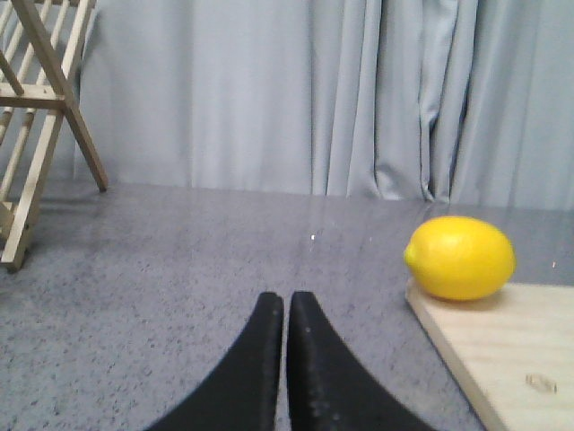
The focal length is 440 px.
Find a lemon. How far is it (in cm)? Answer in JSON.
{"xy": [459, 258], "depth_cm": 32.6}
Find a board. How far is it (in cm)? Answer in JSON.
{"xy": [505, 345], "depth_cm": 30.1}
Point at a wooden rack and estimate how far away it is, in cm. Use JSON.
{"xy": [50, 93], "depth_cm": 45.8}
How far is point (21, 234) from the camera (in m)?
0.393
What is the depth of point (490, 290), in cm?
33.7
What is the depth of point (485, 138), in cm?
71.8
